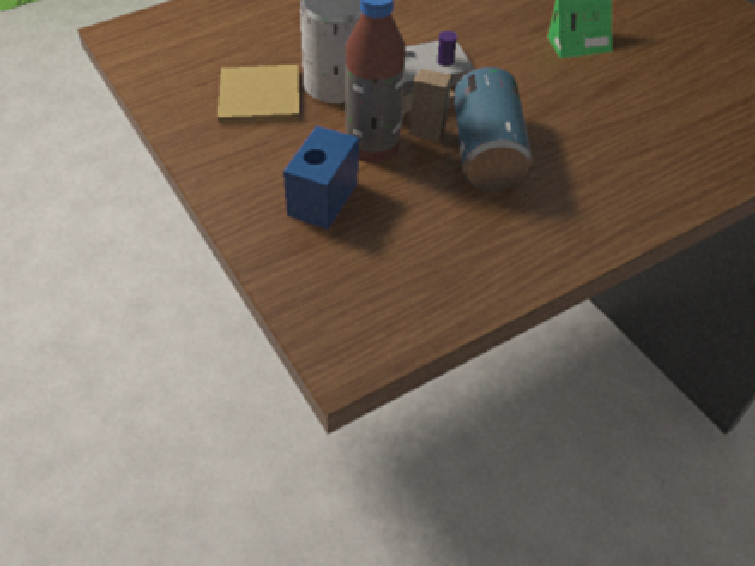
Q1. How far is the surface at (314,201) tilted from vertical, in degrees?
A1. Around 0°

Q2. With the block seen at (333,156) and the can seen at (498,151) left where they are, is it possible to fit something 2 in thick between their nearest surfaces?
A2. Yes

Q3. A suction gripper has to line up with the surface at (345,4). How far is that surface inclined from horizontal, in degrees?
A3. Around 0°

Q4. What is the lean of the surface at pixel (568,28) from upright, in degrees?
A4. Around 33°

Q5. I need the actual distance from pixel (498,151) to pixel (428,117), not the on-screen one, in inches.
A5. Around 4 in

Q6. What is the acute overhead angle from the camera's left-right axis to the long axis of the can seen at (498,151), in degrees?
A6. Around 90°

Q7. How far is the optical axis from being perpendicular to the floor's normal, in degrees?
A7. Around 51°

